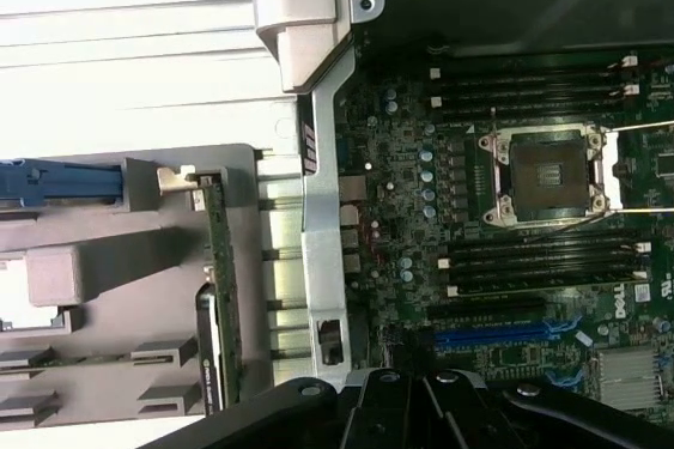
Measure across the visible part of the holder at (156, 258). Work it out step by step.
True span ≈ 2.8 cm
Edge pixels: (112, 235), (120, 285)
Span in pixels = √((120 - 112)² + (285 - 235)²) = 51 px
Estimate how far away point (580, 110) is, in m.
0.350
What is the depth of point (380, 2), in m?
0.202
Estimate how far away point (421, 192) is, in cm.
35.0
